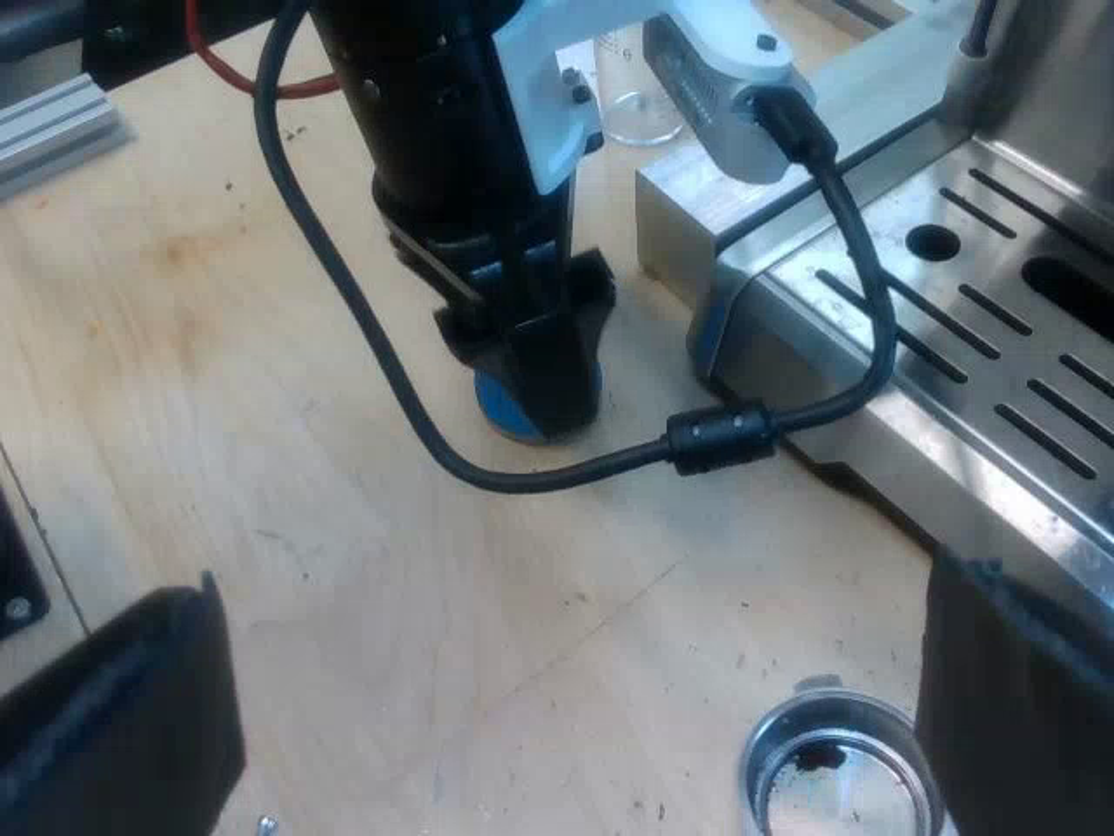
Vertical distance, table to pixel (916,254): 5.7 cm
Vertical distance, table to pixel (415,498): 0.0 cm
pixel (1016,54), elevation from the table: 9.5 cm
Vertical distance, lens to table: 33.6 cm
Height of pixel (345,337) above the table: 0.0 cm
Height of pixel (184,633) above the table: 26.0 cm
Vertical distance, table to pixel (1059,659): 25.5 cm
